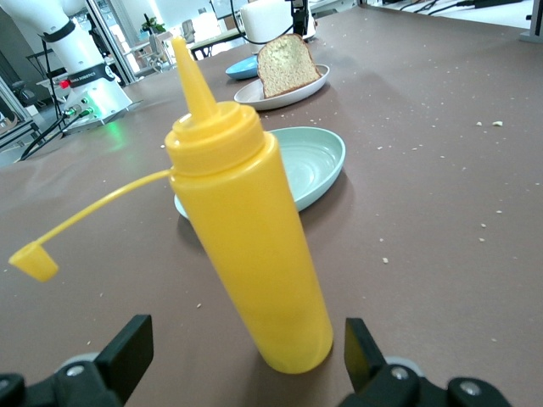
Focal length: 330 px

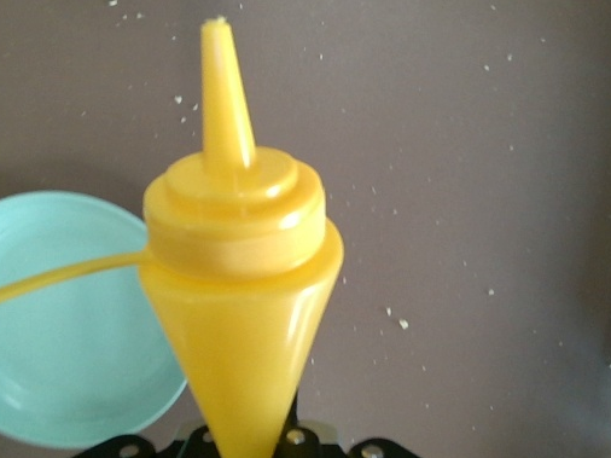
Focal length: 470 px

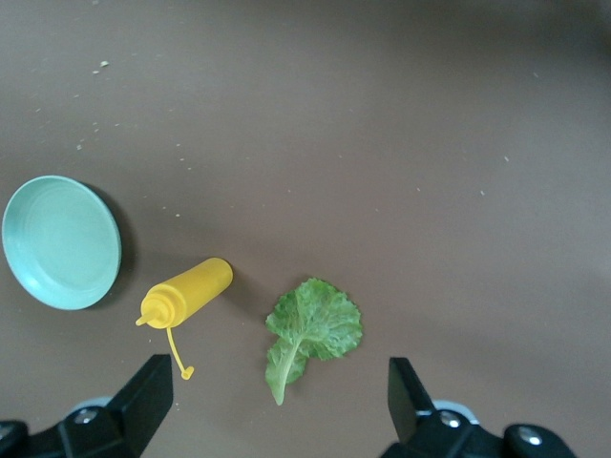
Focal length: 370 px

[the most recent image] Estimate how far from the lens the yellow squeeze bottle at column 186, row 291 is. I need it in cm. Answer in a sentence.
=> The depth is 39.6 cm.
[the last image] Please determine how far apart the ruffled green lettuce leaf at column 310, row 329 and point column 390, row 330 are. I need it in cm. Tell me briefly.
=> Just about 10.2 cm.
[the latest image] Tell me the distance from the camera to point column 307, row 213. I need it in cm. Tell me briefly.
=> 47.4 cm or so.
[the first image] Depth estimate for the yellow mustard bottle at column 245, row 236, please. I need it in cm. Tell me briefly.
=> 13.0 cm from the camera.
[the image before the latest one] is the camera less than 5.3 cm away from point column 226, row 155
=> No.
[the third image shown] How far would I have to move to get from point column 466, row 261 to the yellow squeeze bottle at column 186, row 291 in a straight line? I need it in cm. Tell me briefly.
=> Roughly 32.6 cm in a straight line.
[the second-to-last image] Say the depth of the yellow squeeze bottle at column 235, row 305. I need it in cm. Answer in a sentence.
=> It's roughly 8.9 cm from the lens.
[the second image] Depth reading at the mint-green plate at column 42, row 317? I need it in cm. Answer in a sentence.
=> The depth is 35.5 cm.
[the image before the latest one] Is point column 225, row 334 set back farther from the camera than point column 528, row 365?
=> No.
